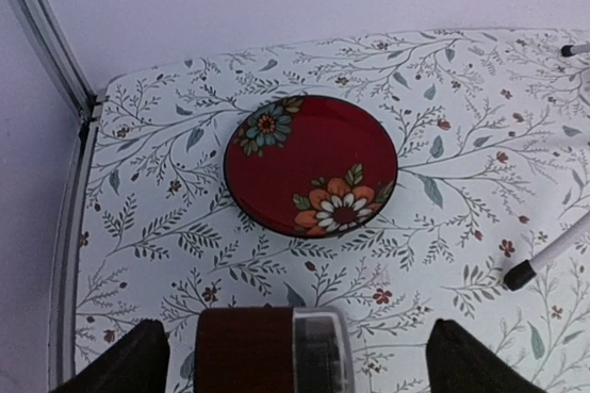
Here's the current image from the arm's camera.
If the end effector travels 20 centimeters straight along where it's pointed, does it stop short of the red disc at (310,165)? yep
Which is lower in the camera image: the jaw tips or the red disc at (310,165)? the jaw tips
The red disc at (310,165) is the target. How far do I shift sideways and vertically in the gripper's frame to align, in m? right by 0.012 meters, then down by 0.064 meters
